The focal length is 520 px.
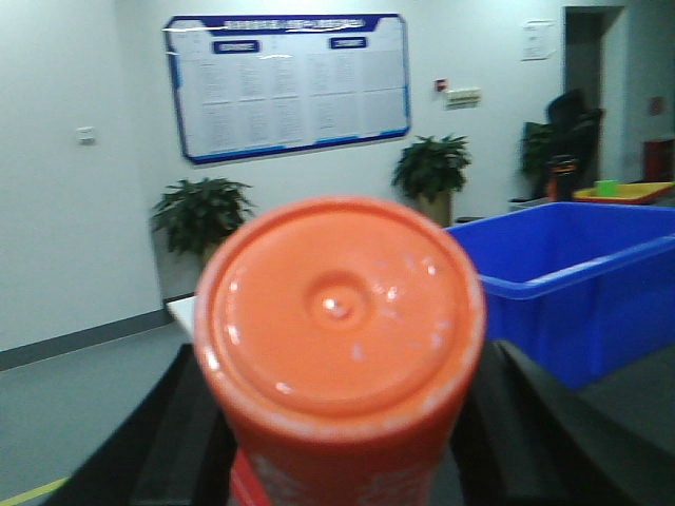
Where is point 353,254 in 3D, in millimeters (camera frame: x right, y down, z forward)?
(3, 4, 99)

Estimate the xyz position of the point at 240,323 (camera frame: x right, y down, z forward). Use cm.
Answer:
(-1.6, 1.5, 9.0)

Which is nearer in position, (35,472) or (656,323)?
(656,323)

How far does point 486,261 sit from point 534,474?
34.94 inches

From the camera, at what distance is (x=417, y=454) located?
8.6 centimetres

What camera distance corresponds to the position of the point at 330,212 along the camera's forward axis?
105 mm

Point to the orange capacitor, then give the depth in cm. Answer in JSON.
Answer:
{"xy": [340, 316], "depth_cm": 9.2}

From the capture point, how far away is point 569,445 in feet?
0.259

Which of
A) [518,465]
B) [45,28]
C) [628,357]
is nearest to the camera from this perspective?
[518,465]

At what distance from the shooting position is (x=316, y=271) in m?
0.097

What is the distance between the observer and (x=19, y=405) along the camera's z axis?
280.1 centimetres

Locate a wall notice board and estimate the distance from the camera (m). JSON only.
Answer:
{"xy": [291, 85], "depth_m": 4.358}

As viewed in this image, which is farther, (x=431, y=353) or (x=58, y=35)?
(x=58, y=35)

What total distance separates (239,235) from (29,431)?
2.980 metres

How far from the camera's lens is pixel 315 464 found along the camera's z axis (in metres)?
0.083

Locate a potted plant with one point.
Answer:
(431, 169)

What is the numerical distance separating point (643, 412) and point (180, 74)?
3932mm

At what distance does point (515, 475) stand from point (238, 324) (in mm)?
50

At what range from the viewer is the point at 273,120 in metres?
4.363

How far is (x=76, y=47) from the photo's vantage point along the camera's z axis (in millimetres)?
3370
